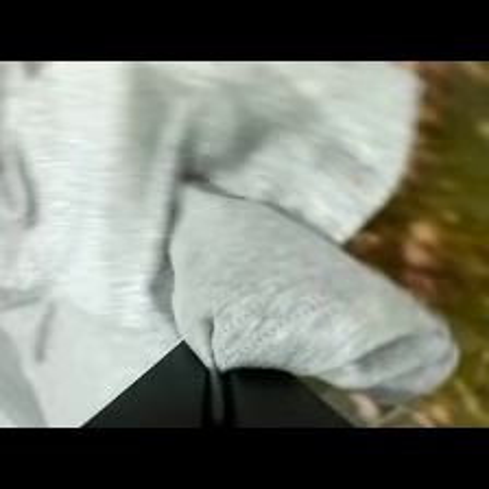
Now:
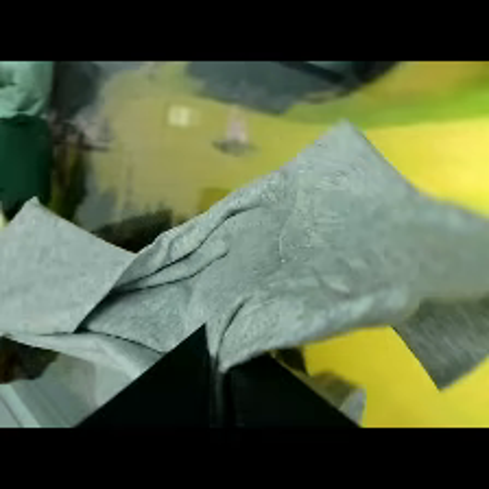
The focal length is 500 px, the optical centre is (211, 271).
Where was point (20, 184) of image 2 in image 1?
out of view
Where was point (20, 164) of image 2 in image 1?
out of view
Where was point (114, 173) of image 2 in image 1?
out of view
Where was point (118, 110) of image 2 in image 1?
out of view
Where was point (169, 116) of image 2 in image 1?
out of view
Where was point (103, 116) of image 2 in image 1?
out of view
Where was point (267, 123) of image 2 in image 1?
out of view
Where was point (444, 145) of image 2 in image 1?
out of view
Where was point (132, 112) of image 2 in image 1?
out of view
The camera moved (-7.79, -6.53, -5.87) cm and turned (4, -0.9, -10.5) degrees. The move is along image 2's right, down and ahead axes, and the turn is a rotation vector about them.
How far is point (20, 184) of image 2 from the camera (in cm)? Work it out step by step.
Match in image 1: out of view, so can't triangulate
Depth by eye ≈ 70.6 cm
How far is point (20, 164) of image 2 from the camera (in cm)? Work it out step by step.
Match in image 1: out of view, so can't triangulate
Depth by eye ≈ 70.7 cm
